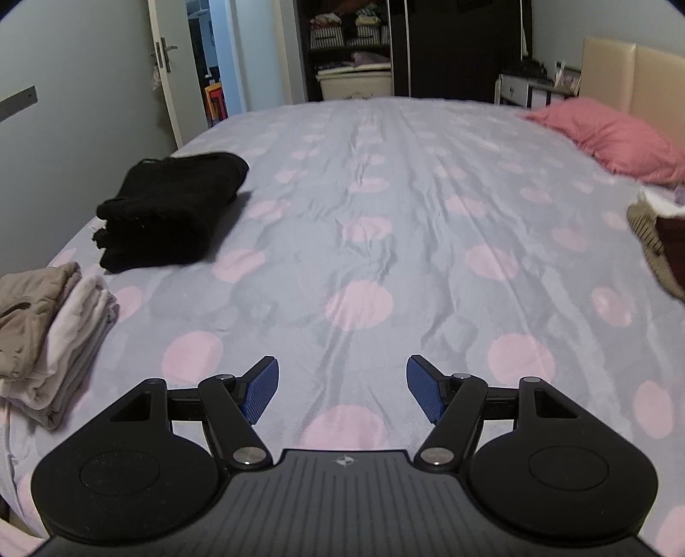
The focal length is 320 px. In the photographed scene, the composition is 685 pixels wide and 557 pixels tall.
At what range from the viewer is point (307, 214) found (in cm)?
49.6

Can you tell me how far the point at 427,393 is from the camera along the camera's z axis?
114 millimetres

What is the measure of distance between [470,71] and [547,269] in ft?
7.636

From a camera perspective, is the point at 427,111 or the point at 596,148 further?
the point at 427,111

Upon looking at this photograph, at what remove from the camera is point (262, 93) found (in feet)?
9.951

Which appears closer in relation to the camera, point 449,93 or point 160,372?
point 160,372

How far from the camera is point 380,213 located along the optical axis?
0.487 meters

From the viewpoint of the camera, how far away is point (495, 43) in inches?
66.72

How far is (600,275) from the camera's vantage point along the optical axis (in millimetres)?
348

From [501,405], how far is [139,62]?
7.561ft

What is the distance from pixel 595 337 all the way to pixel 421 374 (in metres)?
0.296

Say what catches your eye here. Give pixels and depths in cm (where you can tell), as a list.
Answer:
- polka-dot bed sheet [384, 205]: 50.5 cm
- beige headboard [643, 72]
- pink pillow [617, 136]
- folded black garment [171, 210]: 37.1 cm

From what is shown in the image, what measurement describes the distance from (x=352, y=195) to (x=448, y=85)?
2154mm

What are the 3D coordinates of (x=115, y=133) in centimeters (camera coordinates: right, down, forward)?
(-131.7, -88.8, 134.2)

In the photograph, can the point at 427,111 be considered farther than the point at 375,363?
Yes

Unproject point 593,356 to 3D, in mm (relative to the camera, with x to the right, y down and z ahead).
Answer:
(267, 74, 258)

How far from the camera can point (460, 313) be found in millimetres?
322

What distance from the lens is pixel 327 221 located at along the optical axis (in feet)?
1.564
